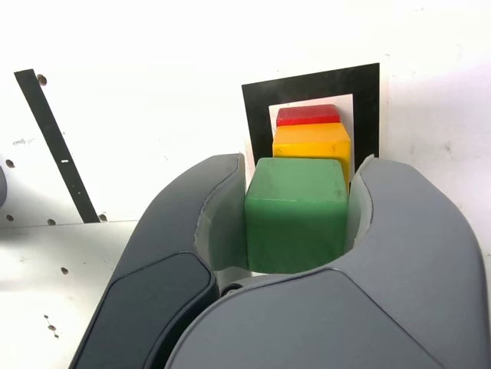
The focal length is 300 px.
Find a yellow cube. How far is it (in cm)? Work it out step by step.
Position in the image: (326, 141)
Endpoints: (273, 155), (350, 155)
Span in the image = 350 - 273 = 77 px
Actual span: about 3.9 cm
Distance from the camera = focal length * actual span / span in the image = 300 * 3.9 / 77 = 15.2 cm
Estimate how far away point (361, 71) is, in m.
0.21
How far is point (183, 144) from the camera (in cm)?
25.3
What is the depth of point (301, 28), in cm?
20.3
